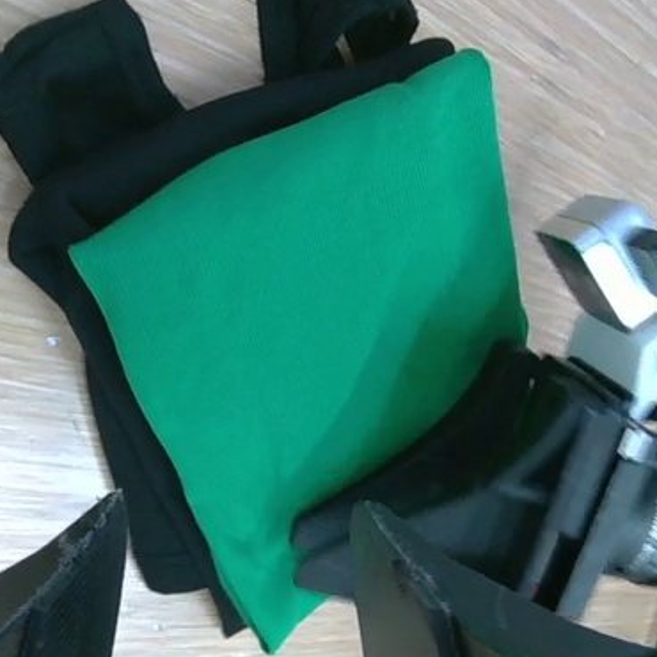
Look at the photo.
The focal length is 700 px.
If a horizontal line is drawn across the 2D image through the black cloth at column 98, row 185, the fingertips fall below it.
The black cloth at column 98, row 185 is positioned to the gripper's left.
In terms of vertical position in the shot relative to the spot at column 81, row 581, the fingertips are further up.
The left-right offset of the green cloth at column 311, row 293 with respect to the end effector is 0.022 meters right.
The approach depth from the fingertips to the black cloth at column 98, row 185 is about 0.118 meters.
